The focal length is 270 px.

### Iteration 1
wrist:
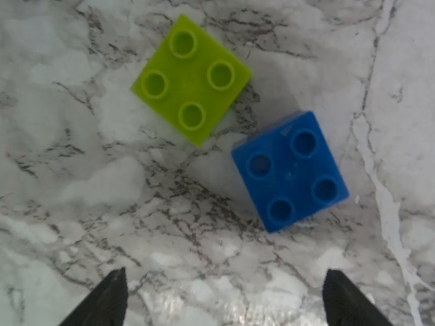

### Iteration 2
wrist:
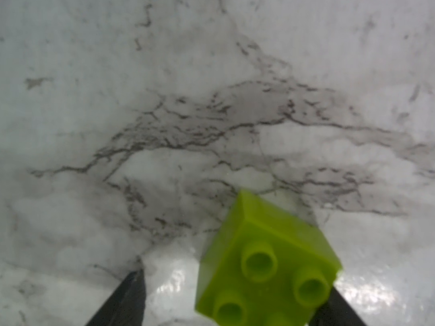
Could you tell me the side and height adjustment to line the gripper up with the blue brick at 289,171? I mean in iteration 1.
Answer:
right by 2.4 cm; up by 3.4 cm
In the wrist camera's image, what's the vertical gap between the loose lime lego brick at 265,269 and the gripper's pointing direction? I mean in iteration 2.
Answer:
up by 2.8 cm
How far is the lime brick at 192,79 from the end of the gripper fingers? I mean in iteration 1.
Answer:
approx. 6.8 cm
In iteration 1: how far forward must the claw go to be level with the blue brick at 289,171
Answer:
approx. 1.5 cm
